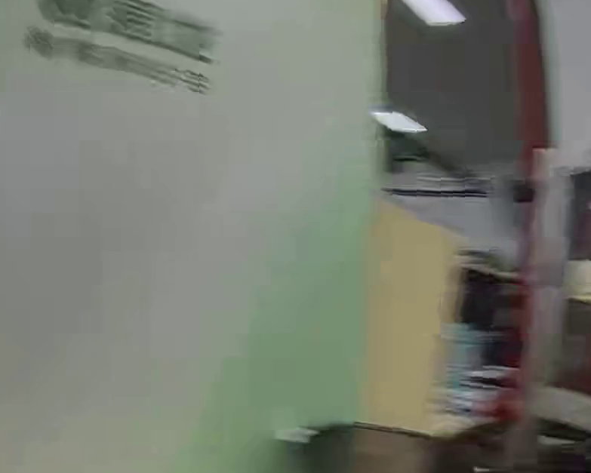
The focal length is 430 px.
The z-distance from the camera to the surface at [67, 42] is 58.8 cm.
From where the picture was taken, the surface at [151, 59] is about 66.9 cm away.
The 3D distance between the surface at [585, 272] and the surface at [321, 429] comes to 97.7 cm.
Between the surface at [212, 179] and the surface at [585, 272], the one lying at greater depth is the surface at [585, 272].
